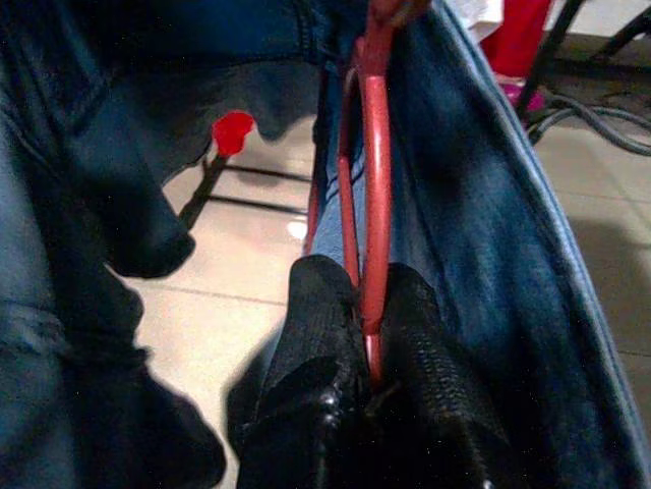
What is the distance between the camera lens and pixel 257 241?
0.980 metres

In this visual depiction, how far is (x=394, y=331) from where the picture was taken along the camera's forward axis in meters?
0.069

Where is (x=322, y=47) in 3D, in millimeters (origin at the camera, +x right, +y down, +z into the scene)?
(-1, -81, 170)

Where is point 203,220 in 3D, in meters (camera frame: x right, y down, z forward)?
(-0.301, -0.051, 1.016)

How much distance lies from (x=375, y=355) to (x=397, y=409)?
1.1 centimetres

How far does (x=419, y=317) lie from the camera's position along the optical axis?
0.230ft

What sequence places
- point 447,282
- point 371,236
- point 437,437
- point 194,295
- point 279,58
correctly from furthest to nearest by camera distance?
point 194,295 > point 279,58 > point 447,282 > point 371,236 > point 437,437

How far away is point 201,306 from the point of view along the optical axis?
0.882 meters

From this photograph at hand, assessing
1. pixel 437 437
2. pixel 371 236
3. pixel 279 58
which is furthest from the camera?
pixel 279 58

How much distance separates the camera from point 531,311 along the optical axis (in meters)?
0.078

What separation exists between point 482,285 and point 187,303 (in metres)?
0.872

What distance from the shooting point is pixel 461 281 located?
0.098 metres

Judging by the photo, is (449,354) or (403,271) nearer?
(449,354)

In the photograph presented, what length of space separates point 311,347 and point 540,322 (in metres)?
0.045

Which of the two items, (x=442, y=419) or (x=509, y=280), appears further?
(x=509, y=280)

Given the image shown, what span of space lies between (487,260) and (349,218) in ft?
0.146

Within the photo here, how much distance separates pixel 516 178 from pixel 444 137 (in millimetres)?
22

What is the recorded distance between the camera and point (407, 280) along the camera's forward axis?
83 mm

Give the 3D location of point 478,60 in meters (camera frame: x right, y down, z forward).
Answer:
(0.031, -0.037, 0.082)

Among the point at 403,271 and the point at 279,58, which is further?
the point at 279,58

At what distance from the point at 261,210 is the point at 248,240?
10.0 centimetres

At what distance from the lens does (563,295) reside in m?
0.072

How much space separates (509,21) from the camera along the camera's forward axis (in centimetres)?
61.8
